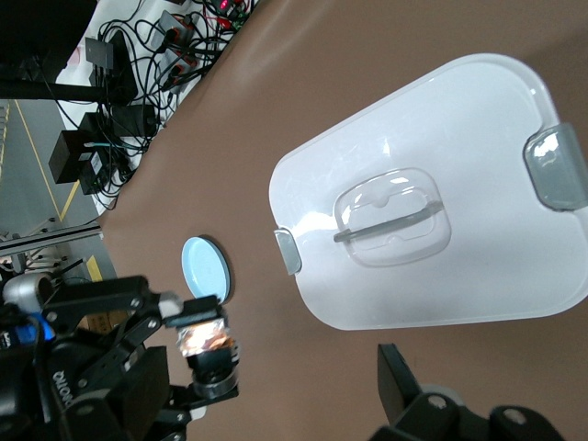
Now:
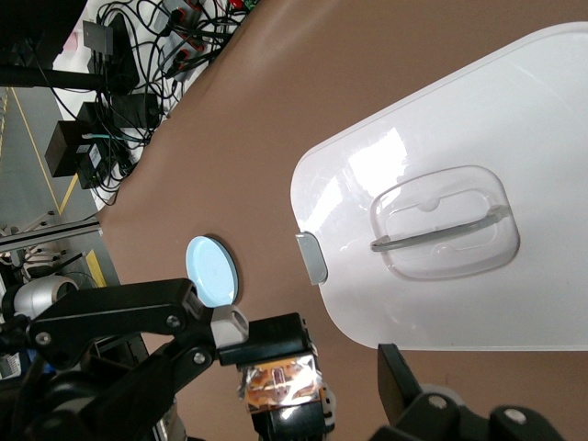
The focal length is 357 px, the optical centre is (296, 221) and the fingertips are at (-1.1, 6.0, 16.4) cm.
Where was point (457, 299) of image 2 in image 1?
[406, 282]
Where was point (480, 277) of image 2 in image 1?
[423, 262]
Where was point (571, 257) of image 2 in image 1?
[489, 243]
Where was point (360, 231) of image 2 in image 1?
[327, 225]
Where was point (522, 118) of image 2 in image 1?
[448, 129]
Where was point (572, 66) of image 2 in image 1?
[481, 88]
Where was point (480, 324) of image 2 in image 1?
[424, 303]
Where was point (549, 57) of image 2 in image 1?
[465, 80]
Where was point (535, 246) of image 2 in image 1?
[462, 234]
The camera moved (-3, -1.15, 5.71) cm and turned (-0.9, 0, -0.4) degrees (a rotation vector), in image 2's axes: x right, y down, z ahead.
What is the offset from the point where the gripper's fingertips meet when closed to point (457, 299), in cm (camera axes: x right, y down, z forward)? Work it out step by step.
In image 1: (406, 282)
Lens distortion: small
With the camera's turn undone = (406, 282) rotated by (0.9, 0, 0.4) degrees = (405, 277)
Disparity in x = 405 − 457 = -52 px
Pixels from centre = 405 − 296 = 109 px
Depth = (focal length × move right − pixels from centre × move ahead) / disparity = (357 × (-3) − 109 × 5.71) / (-52) = (-1071 − 622.39) / (-52) = -1693.39 / (-52) = 32.6 cm
Right of the camera ≈ 14.9 cm
Down from the camera ≈ 7.1 cm
Offset = (right, down, depth) − fingertips = (14.9, 7.1, 32.6) − (-1.1, 6.0, 16.4) = (16.0, 1.1, 16.2) cm
Between the fingers? no
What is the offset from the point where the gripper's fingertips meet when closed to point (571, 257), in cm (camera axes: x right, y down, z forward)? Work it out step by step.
In image 1: (489, 243)
Lens distortion: small
With the camera's turn undone = (489, 243) rotated by (0.9, 0, 0.4) degrees = (489, 239)
Disparity in x = 489 − 571 = -82 px
Pixels from centre = 489 − 296 = 193 px
Depth = (focal length × move right − pixels from centre × move ahead) / disparity = (357 × (-3) − 193 × 5.71) / (-82) = (-1071 − 1102.03) / (-82) = -2173.03 / (-82) = 26.5 cm
Right of the camera ≈ 20.8 cm
Down from the camera ≈ 2.7 cm
Offset = (right, down, depth) − fingertips = (20.8, 2.7, 26.5) − (-1.1, 6.0, 16.4) = (21.9, -3.3, 10.1) cm
Between the fingers? no
